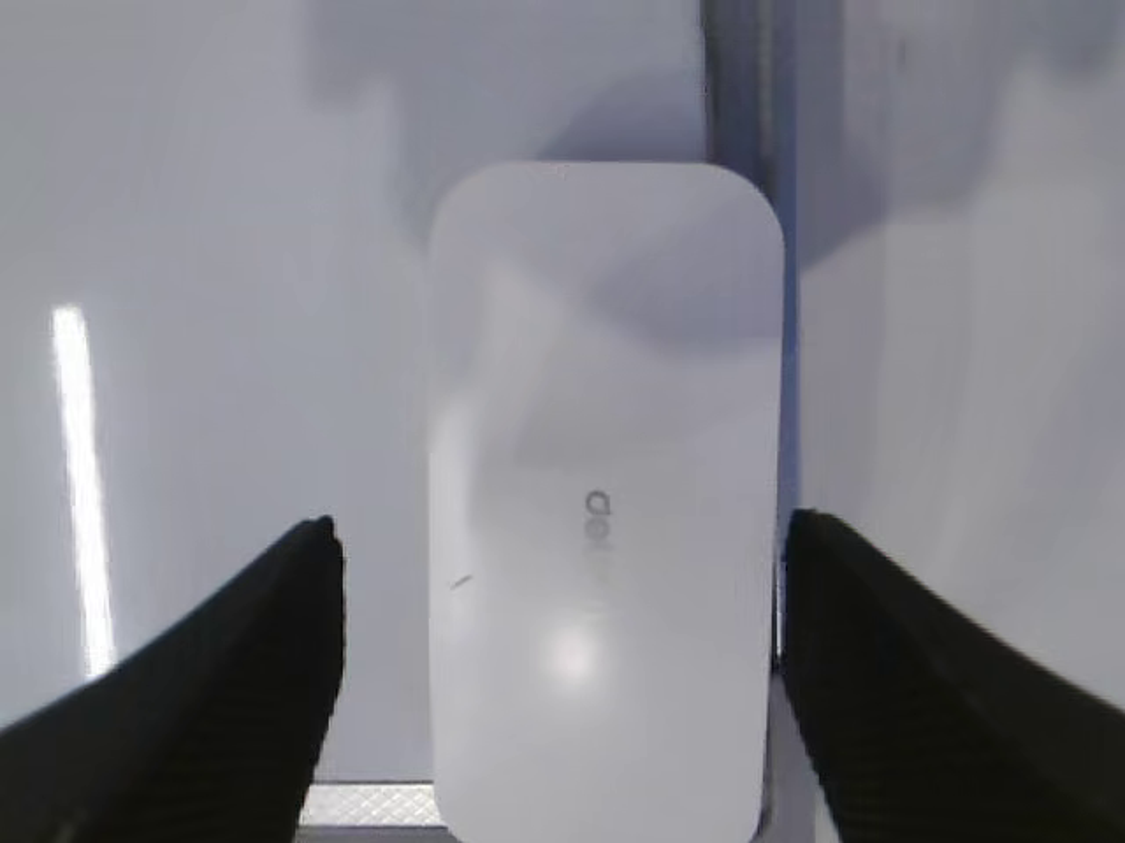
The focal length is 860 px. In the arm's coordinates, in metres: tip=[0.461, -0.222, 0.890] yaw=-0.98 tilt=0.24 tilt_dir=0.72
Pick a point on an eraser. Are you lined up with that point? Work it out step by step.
Eraser: at (607, 494)
Where the gripper would land: (560, 505)
Gap right in the image ~ 0.008 m
Gap up in the image ~ 0.003 m
Image right, in the arm's axes = (cos(yaw), sin(yaw)) = (cos(-0.98), sin(-0.98)) = (0.557, -0.830)
Image up, in the arm's axes = (-sin(yaw), cos(yaw)) = (0.830, 0.557)
Move = gap right * image right + gap up * image up = 0.008 * (0.557, -0.830) + 0.003 * (0.830, 0.557) = (0.007, -0.005) m
Goal = tip + move = (0.461, -0.222) + (0.007, -0.005) = (0.468, -0.227) m
Distance to move = sqrt(0.007**2 + (-0.005)**2) = 0.009 m
Lined up (within 0.02 m)? 0.009 < 0.02, so yes
